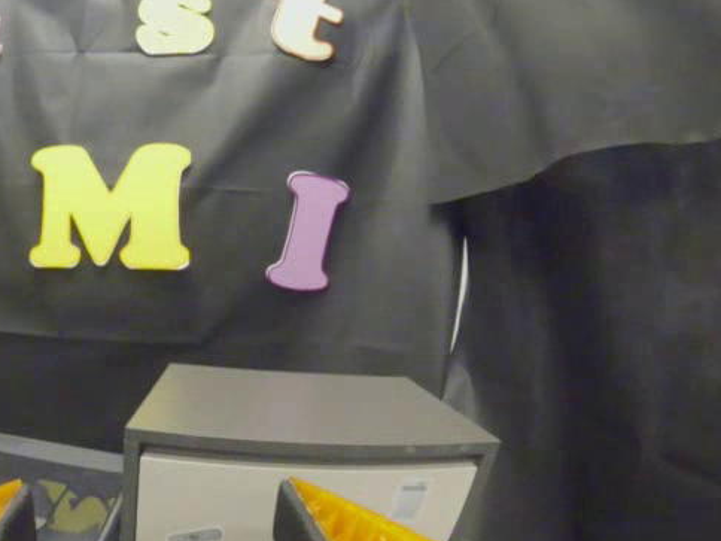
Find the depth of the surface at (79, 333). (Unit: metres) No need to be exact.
0.89 m

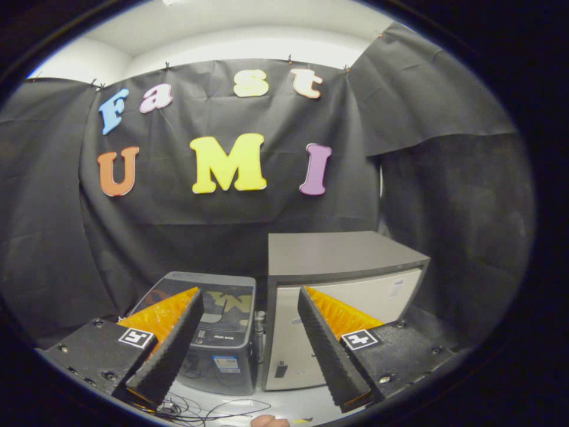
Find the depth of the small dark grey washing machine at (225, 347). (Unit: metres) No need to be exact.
0.34 m

